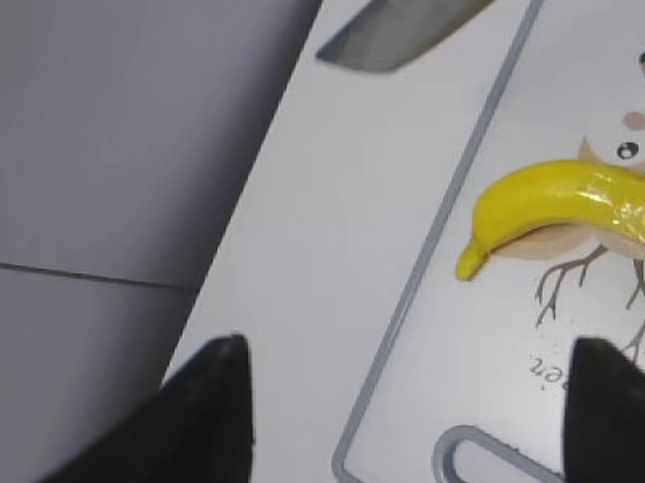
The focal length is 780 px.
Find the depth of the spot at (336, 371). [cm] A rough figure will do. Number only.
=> 49
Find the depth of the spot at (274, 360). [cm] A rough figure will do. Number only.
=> 51
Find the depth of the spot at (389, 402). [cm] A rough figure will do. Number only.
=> 46
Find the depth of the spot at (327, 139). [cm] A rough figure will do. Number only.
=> 51
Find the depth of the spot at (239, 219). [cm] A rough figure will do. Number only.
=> 54
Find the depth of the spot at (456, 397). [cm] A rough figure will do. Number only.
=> 44
